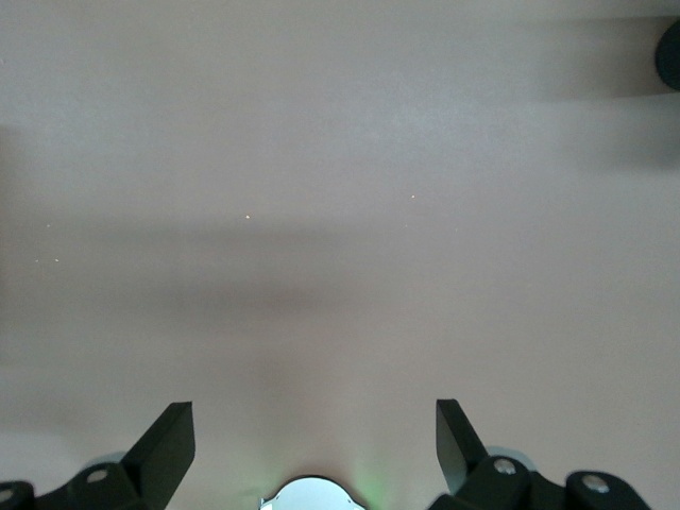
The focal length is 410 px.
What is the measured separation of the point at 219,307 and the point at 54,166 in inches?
12.62

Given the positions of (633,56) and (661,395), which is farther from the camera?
(661,395)

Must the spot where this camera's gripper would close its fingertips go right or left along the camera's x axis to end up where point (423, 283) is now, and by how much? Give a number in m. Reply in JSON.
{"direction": "right", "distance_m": 0.133}

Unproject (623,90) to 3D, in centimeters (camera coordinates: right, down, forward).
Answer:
(38.2, -22.6, 55.4)

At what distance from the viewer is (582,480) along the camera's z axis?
0.097m

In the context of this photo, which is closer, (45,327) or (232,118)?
(232,118)

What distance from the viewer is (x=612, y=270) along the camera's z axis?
0.610m

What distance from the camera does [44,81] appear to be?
0.580m

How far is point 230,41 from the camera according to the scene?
0.560 metres

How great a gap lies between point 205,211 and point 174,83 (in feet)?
0.604

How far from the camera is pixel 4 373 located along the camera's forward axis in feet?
2.255

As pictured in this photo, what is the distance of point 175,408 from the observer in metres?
0.153

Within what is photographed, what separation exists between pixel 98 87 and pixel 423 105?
18.14 inches

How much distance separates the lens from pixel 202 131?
0.587m

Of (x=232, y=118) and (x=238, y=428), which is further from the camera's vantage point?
(x=238, y=428)

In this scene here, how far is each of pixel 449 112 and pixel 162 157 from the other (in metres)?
0.418

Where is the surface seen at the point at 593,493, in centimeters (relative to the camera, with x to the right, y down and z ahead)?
(5.6, 5.3, 9.2)

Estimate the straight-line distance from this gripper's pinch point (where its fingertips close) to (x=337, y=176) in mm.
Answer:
466

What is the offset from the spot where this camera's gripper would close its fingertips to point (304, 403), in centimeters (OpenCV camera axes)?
(-5.3, 18.3, 51.5)

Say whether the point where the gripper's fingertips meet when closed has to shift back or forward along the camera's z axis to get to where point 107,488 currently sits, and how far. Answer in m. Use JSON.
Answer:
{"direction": "back", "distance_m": 0.065}

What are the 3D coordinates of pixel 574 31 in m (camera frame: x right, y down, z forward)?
(0.307, -0.299, 0.540)

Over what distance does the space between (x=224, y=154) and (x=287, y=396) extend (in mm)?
396

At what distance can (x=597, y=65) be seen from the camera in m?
0.548

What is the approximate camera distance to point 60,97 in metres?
0.584

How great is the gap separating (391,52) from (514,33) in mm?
165
